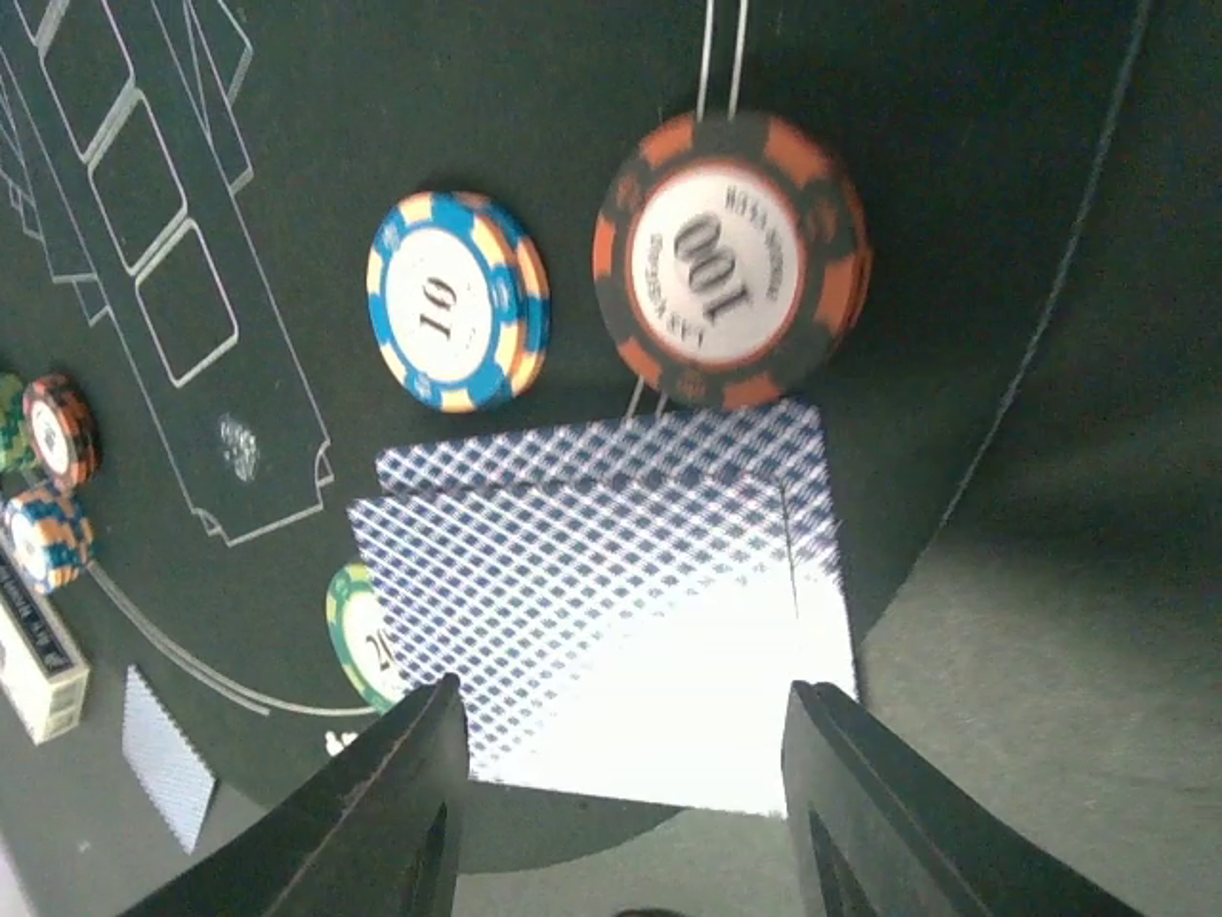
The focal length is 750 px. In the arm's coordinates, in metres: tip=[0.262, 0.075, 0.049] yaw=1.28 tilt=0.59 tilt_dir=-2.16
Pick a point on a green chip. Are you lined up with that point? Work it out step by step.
Green chip: at (354, 612)
Spot straight below the gripper: (714, 635)
Gap right in the picture ~ -0.085 m
Gap up in the picture ~ -0.019 m (measured parallel to the ground, though from here the point appears above the landing spot)
Picture right, in the arm's axes = (cos(yaw), sin(yaw)) = (cos(1.28), sin(1.28)) = (0.287, 0.958)
Picture up, in the arm's axes = (-sin(yaw), cos(yaw)) = (-0.958, 0.287)
Move = gap right * picture right + gap up * picture up = -0.085 * (0.287, 0.958) + (-0.019) * (-0.958, 0.287) = (-0.006, -0.087) m
Target = tip + move = (0.262, 0.075) + (-0.006, -0.087) = (0.256, -0.012) m
Distance to move = sqrt((-0.006)**2 + (-0.087)**2) = 0.087 m
Lined up (within 0.02 m)? 0.087 >= 0.02, so no
